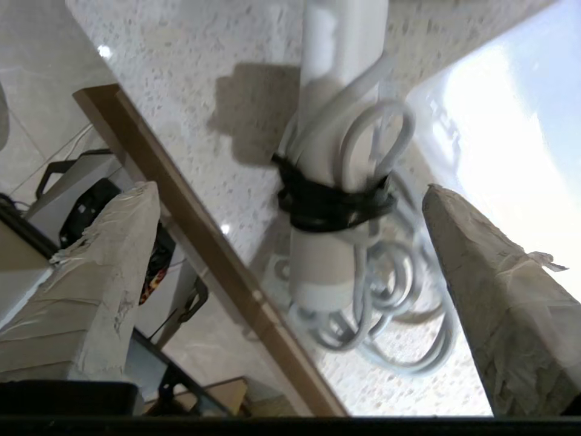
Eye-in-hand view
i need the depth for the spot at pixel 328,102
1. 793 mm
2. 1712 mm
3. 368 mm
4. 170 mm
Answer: 4. 170 mm
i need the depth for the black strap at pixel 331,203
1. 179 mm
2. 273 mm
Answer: 1. 179 mm
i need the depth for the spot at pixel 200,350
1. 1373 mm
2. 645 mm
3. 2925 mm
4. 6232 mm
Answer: 1. 1373 mm
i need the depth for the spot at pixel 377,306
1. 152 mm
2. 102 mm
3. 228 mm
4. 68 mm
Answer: 3. 228 mm
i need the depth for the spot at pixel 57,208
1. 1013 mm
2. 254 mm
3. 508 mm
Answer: 1. 1013 mm
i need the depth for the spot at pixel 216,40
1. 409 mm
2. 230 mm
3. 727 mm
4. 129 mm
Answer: 2. 230 mm
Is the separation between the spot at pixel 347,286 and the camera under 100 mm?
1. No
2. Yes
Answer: 1. No
